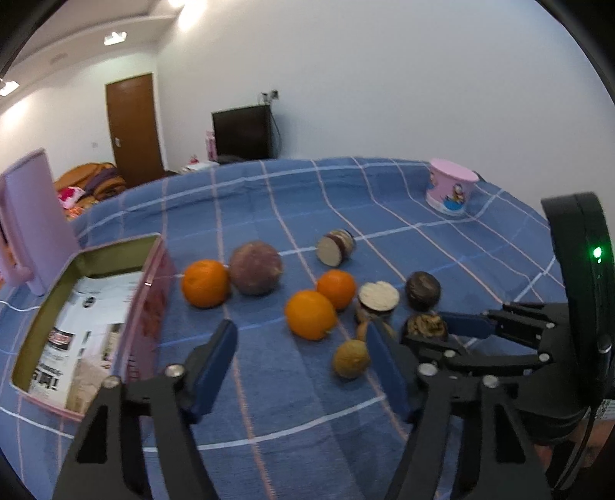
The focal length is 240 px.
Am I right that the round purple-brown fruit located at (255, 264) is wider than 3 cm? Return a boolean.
true
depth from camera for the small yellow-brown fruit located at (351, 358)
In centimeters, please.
13.8 cm
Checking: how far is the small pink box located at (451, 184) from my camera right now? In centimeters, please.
33.0 cm
